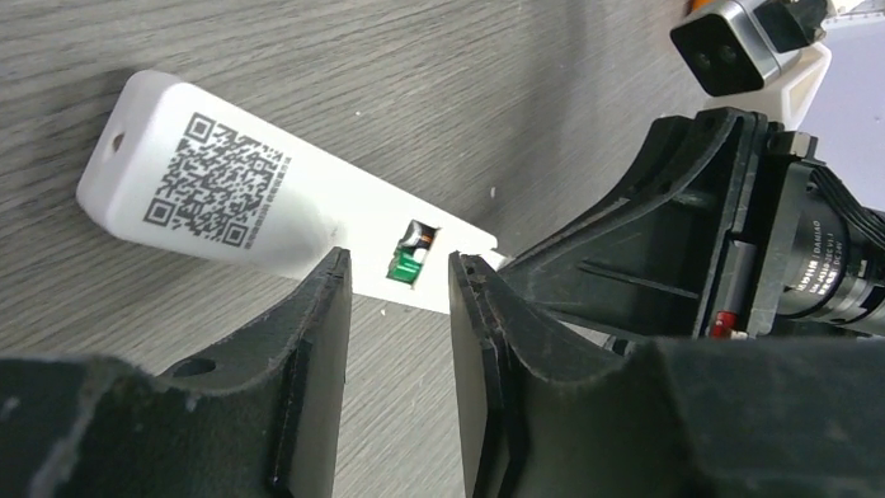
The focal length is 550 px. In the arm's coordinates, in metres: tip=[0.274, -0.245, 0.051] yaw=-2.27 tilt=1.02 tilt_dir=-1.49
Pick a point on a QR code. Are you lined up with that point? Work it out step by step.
QR code: pixel (215, 193)
Where the gripper would land, going straight down: (308, 232)
Offset right in the picture ≈ -0.044 m
Offset up in the picture ≈ 0.024 m
Picture right, in the arm's axes = (cos(yaw), sin(yaw)) = (cos(-2.27), sin(-2.27)) = (-0.644, -0.765)
Picture up, in the arm's axes = (-sin(yaw), cos(yaw)) = (0.765, -0.644)
Move = offset right × picture right + offset up × picture up = -0.044 × (-0.644, -0.765) + 0.024 × (0.765, -0.644) = (0.047, 0.018) m
Target = tip + move = (0.274, -0.245) + (0.047, 0.018) = (0.321, -0.227) m
Distance to move = √(0.047² + 0.018²) = 0.050 m
Lined up (within 0.02 m)? 0.050 ≥ 0.02, so no
